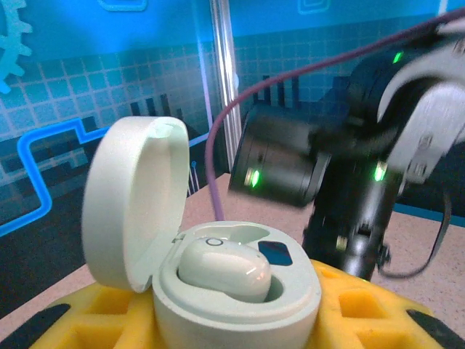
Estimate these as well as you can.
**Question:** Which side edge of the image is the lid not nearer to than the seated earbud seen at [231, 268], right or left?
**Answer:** Right

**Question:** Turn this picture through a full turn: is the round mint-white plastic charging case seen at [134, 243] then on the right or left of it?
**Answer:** Left

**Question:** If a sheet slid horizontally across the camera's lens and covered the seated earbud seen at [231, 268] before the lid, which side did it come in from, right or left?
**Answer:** Right

